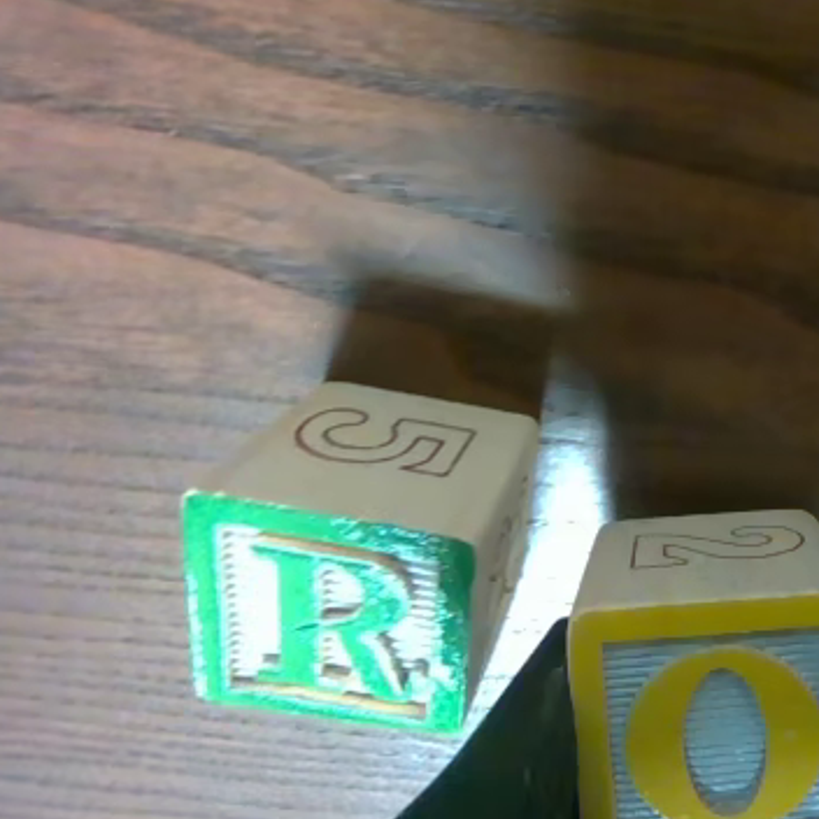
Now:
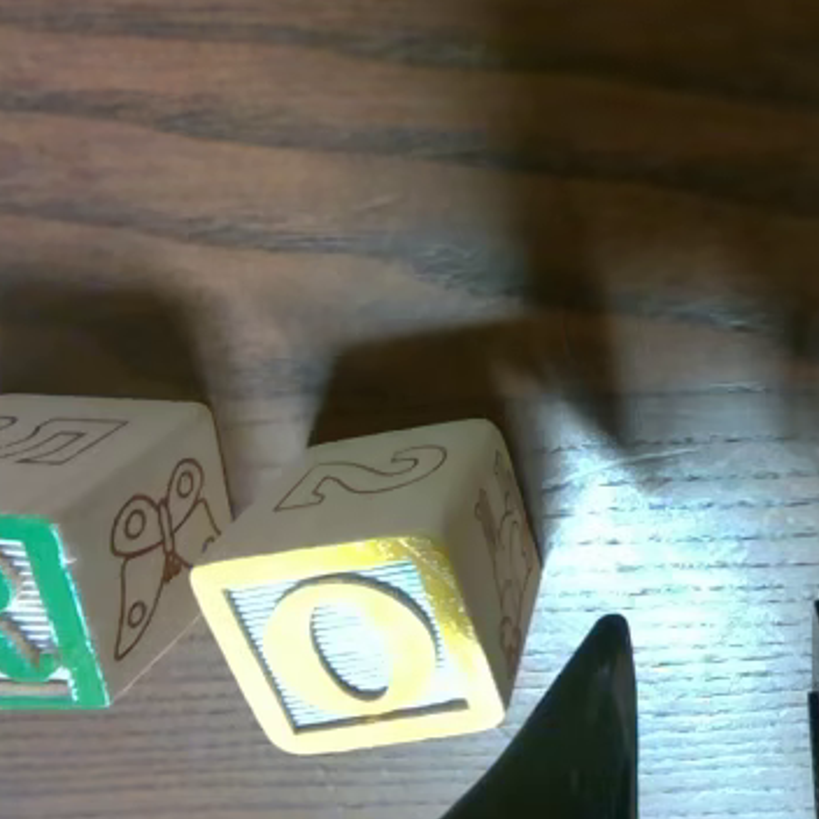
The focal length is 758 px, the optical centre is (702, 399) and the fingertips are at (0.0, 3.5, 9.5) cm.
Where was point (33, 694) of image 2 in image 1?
[388, 712]
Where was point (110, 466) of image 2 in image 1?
[495, 485]
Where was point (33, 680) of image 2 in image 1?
[392, 699]
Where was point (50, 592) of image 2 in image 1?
[449, 615]
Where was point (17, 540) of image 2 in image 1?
[422, 558]
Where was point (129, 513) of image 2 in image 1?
[500, 535]
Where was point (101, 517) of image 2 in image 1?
[492, 540]
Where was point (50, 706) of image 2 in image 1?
[399, 726]
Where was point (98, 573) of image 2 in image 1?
[481, 598]
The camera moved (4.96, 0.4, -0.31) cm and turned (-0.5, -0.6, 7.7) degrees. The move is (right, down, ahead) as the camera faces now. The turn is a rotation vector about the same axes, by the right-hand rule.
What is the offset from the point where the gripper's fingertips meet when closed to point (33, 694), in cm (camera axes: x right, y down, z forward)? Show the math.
Match in image 1: (388, 712)
Lens distortion: small
Corrected for the turn = (388, 712) rotated by (0.5, 0.6, -7.7) degrees = (442, 741)
Parallax in x = 442 − 33 = 409 px
Pixels from centre = 442 − 702 = -260 px
Depth = (focal length × move right − pixels from centre × move ahead) ÷ parallax = (758 × 4.96 − (-260) × (-0.31)) ÷ 409 = (3759.68 − 80.6) ÷ 409 = 3679.08 ÷ 409 = 9.0 cm
Right of the camera = (x − centre x) × depth ÷ focal length = (33 − 702) × 9.0 ÷ 758 = -7.9 cm
Down from the camera = (y − centre y) × depth ÷ focal length = (694 − 399) × 9.0 ÷ 758 = 3.5 cm
From the fingertips = (right, down, depth) − fingertips = (-7.9, 3.5, 9.0) − (0.0, 3.5, 9.5) = (-7.9, 0.0, -0.5) cm
Would the fingertips close on that exact spot? no
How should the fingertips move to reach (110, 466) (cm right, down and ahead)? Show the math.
Match in image 1: (495, 485)
Lens distortion: small
Corrected for the turn = (495, 485) rotated by (0.5, 0.6, -7.7) degrees = (517, 504)
Parallax in x = 517 − 110 = 407 px
Pixels from centre = 517 − 702 = -185 px
Depth = (focal length × move right − pixels from centre × move ahead) ÷ parallax = (758 × 4.96 − (-185) × (-0.31)) ÷ 407 = (3759.68 − 57.35) ÷ 407 = 3702.33 ÷ 407 = 9.1 cm
Right of the camera = (x − centre x) × depth ÷ focal length = (110 − 702) × 9.1 ÷ 758 = -7.1 cm
Down from the camera = (y − centre y) × depth ÷ focal length = (466 − 399) × 9.1 ÷ 758 = 0.8 cm
From the fingertips = (right, down, depth) − fingertips = (-7.1, 0.8, 9.1) − (0.0, 3.5, 9.5) = (-7.1, -2.7, -0.4) cm
Would the fingertips close on that exact spot? no
